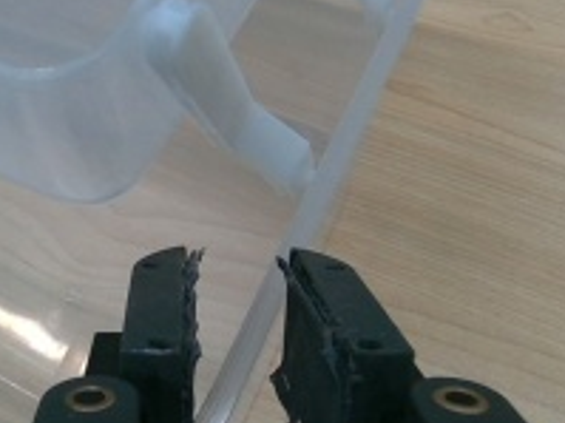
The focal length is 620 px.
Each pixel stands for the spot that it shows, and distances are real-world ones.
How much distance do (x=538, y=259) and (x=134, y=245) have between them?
14.5 centimetres

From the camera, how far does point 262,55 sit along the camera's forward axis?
28.5 centimetres

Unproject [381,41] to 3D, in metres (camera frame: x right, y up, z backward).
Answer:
(0.042, 0.075, -0.289)

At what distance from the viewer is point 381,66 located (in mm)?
285

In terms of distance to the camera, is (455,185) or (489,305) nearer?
(489,305)

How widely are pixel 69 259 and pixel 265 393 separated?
0.09 metres

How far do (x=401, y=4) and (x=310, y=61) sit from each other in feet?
0.19

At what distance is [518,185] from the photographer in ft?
0.83

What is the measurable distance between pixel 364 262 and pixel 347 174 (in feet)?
0.13

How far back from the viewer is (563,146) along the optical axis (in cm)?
26.5

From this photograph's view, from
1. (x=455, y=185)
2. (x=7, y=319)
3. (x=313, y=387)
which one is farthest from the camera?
(x=455, y=185)

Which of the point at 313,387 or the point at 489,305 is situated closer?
the point at 313,387

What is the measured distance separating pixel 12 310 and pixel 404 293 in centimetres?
13.8

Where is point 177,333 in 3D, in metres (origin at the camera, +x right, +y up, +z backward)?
(-0.014, -0.016, -0.078)

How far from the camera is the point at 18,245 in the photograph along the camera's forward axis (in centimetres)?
22.1

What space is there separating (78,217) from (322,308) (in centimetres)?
16.5

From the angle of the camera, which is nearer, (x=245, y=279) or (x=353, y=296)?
(x=353, y=296)

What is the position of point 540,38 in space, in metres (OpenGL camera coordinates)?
(0.112, 0.075, -0.299)

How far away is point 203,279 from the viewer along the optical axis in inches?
8.65

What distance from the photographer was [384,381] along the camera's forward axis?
0.08 meters

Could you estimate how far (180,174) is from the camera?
24.4 cm

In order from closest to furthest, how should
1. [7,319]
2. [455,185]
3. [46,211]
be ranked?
[7,319] → [46,211] → [455,185]

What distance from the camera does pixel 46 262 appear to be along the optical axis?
0.22 metres
